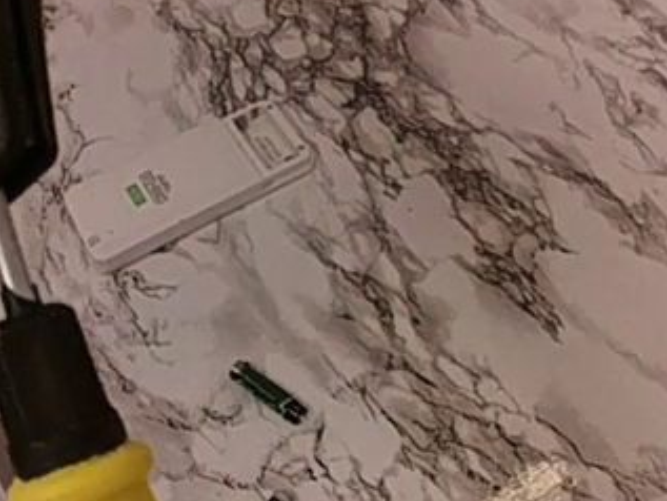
Which is nearest the camera out of the surface at x=554, y=318 and the surface at x=57, y=3? surface at x=554, y=318
Estimate how far from the lens the surface at x=158, y=272 is. [inches] Number only. 15.2
How far does the camera sit from the surface at x=198, y=144? [inches] Number only. 16.1
please estimate depth for the surface at x=447, y=487
[inches] Number only. 13.2
What's the distance between the surface at x=447, y=487 and the surface at x=438, y=390? [inches] Number only. 2.0
